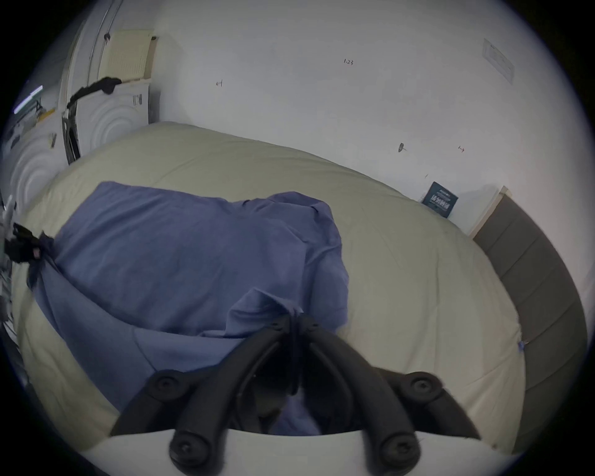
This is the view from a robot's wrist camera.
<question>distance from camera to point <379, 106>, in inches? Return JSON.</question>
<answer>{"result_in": 21.6}</answer>
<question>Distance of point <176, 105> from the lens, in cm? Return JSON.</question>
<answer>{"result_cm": 76.9}</answer>
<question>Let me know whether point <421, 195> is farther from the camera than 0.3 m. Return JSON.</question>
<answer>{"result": true}</answer>
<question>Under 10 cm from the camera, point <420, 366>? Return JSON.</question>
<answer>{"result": false}</answer>
